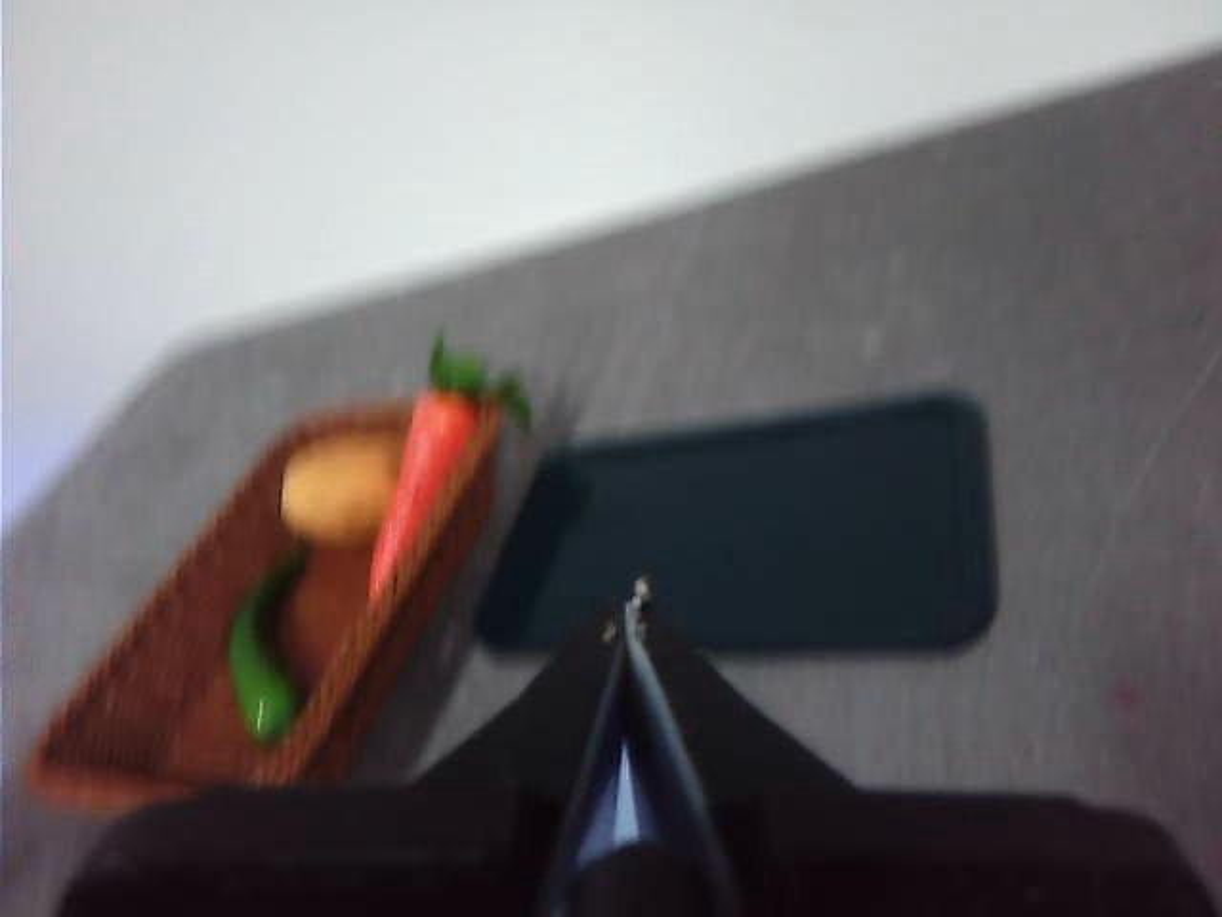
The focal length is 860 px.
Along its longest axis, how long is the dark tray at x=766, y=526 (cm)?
27.1cm
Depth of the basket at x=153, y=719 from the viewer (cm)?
49.7cm
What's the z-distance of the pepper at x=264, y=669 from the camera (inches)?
19.0in
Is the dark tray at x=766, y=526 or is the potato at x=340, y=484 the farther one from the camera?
The potato
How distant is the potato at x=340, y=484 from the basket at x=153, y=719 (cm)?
16.8cm
